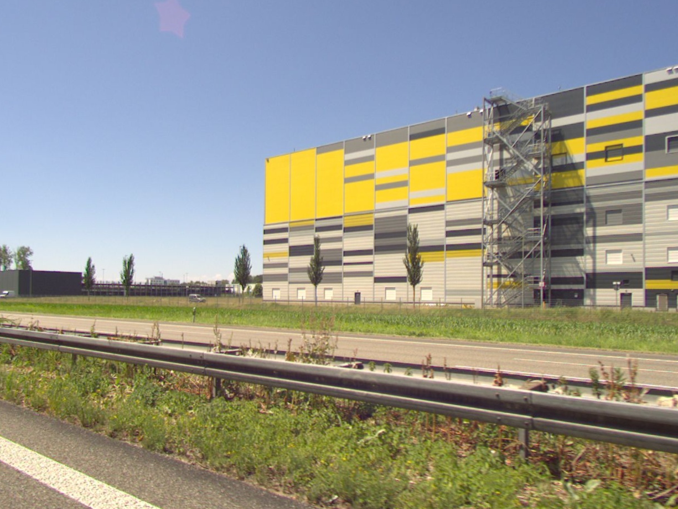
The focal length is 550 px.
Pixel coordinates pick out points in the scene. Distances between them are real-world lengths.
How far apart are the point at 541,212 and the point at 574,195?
4.45 metres

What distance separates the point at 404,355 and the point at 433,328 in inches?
689

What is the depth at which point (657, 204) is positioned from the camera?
6911cm

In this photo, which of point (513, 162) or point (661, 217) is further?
point (513, 162)

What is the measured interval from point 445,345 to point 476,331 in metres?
9.47

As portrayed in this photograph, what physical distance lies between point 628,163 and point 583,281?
14.8 meters

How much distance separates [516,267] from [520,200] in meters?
8.51

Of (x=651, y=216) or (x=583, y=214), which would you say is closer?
(x=651, y=216)

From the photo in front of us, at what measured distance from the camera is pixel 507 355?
16.6 m

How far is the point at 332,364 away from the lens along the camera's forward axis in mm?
12180

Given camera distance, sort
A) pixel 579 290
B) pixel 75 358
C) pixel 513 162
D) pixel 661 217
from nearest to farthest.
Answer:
1. pixel 75 358
2. pixel 661 217
3. pixel 579 290
4. pixel 513 162

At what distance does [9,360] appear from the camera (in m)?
10.3

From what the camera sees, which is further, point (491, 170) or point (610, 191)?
point (491, 170)

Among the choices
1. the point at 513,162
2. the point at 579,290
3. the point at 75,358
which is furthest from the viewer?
the point at 513,162

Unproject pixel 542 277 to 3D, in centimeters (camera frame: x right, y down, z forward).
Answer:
(2688, 307, 7636)

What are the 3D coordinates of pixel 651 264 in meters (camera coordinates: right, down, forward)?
(36.75, 1.27, 68.97)

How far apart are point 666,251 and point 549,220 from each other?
44.4 ft

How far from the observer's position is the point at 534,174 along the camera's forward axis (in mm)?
78106

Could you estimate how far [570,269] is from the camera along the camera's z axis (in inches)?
2920

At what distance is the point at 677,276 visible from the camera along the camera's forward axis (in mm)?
67520

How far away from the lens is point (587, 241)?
7335 cm

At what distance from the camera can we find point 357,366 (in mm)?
11725

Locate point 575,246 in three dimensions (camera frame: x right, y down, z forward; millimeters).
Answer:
(30122, -915, 74149)
